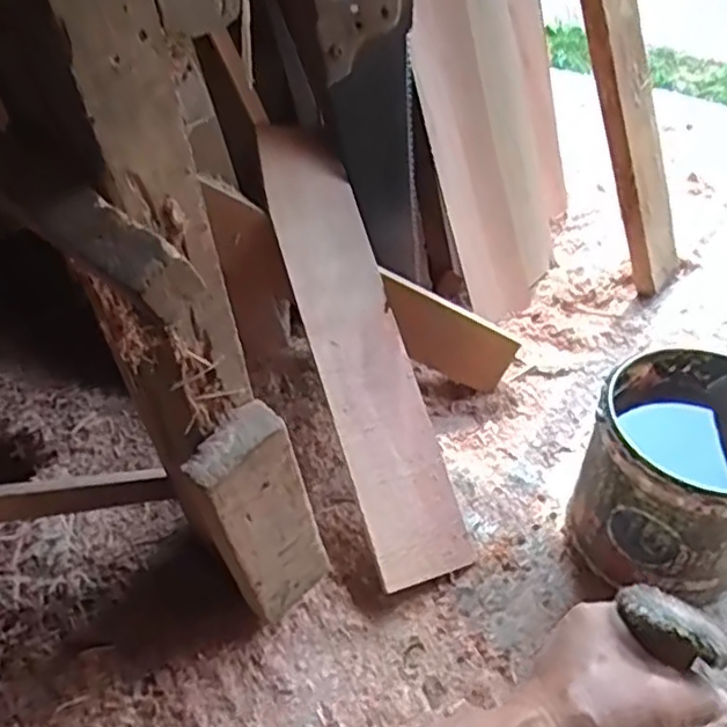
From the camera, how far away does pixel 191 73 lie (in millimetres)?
376

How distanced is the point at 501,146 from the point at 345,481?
51.3cm

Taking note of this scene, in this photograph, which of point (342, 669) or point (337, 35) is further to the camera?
point (337, 35)

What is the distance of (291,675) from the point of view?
669 millimetres

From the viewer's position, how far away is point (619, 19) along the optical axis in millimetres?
893

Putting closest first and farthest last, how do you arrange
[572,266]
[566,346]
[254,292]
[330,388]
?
[330,388], [254,292], [566,346], [572,266]

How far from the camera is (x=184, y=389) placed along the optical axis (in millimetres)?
471

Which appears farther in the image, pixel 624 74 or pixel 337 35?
pixel 624 74

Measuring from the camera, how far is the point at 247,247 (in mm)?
796

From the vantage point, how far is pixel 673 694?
363mm

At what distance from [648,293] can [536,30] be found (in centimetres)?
41.1

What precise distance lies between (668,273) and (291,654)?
2.490ft

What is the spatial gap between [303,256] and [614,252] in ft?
1.861

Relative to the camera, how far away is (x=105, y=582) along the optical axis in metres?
0.709

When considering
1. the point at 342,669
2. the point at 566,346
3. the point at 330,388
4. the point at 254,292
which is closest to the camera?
the point at 342,669

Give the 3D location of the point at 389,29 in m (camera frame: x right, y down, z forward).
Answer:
(0.028, -0.364, 0.799)

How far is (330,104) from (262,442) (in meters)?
0.485

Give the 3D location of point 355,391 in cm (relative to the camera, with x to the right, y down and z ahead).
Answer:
(-0.8, 3.0, 76.4)

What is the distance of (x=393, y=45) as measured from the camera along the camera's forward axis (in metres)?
0.810

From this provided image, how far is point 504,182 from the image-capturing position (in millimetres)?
1020

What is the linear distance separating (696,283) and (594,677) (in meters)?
0.838

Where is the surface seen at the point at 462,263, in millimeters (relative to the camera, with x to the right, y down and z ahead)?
(133, -134, 982)

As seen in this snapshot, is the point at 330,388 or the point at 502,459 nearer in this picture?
the point at 330,388
